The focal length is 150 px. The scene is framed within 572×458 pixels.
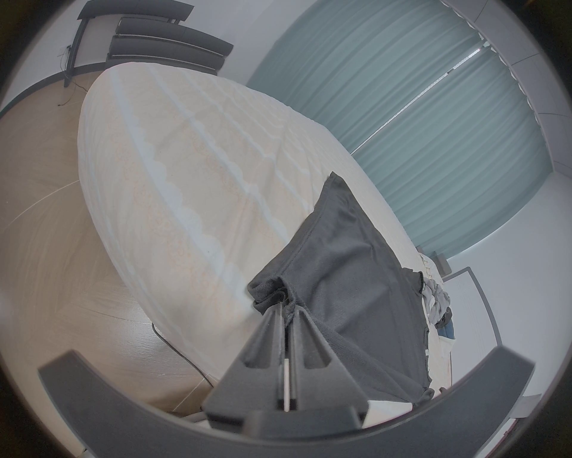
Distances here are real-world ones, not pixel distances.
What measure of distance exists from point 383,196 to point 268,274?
5.682 feet

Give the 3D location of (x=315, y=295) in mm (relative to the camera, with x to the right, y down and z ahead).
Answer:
(28, 62, 135)

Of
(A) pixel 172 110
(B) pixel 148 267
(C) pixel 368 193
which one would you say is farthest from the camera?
(C) pixel 368 193

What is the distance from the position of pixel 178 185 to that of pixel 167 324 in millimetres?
106

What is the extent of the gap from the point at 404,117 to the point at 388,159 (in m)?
0.455

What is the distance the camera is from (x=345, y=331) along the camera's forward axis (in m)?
0.134

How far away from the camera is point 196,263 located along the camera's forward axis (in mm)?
96

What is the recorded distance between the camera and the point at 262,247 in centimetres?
13.8

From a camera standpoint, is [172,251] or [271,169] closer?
[172,251]

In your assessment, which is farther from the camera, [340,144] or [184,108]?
[340,144]

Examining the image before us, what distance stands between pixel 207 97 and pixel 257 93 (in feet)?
1.052

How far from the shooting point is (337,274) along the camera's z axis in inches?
6.86

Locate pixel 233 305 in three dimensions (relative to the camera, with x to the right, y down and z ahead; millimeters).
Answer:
(-36, 53, 96)

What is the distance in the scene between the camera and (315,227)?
0.627 ft

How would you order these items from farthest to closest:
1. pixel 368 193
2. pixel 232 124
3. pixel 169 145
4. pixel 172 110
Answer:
1. pixel 368 193
2. pixel 232 124
3. pixel 172 110
4. pixel 169 145

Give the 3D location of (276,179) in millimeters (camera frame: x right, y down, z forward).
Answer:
(-12, -68, 208)

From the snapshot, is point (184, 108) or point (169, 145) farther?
point (184, 108)

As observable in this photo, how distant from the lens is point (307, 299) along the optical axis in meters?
0.126

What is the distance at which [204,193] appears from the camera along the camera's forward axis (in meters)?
0.125

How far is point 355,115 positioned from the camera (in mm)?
1240

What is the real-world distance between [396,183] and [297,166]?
156.9 centimetres

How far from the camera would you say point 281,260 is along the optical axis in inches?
5.39

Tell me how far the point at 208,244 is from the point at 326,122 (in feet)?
5.853
